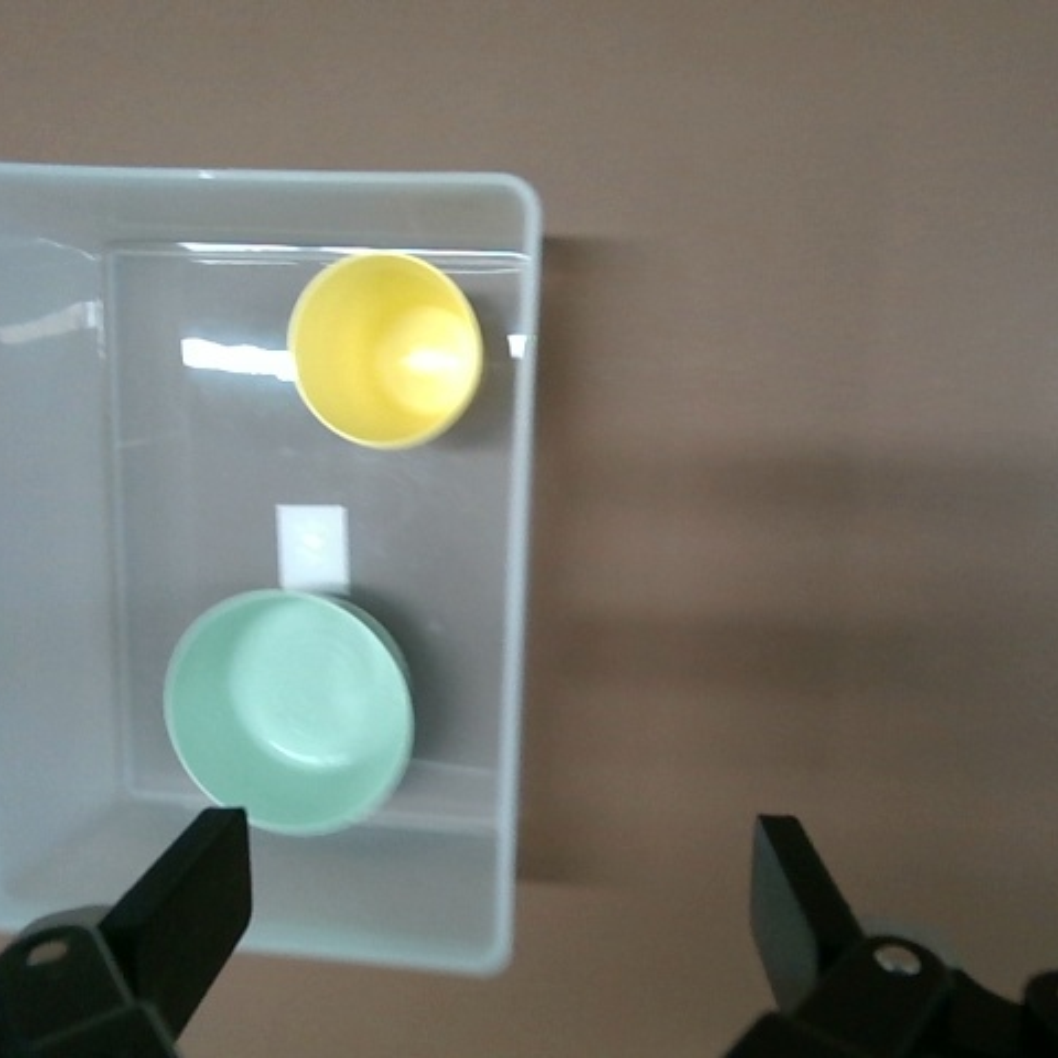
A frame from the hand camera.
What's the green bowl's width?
5in

